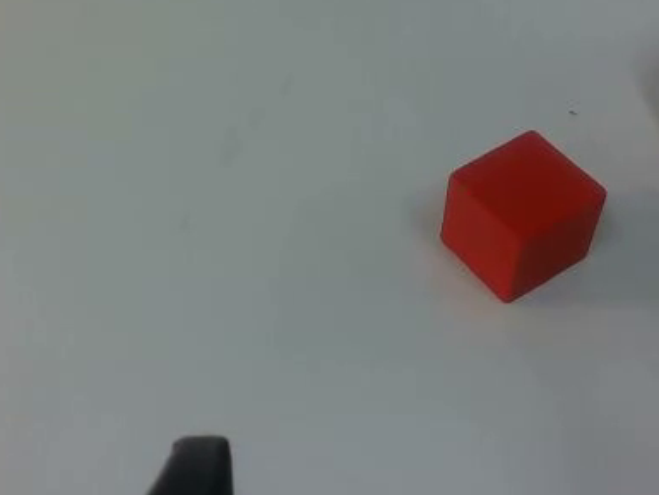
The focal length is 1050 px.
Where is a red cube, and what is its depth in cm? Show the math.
Location: (522, 208)
Opposite edges: (467, 265), (570, 162)
Apparent span = √((570 - 467)² + (265 - 162)²) = 146 px
Physical span ≈ 6.5 cm
Distance from the camera = focal length × physical span / apparent span = 1050 × 6.5 / 146 = 46.7 cm
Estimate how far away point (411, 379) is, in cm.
45.3
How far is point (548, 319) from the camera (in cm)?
47.1
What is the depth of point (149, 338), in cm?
47.1
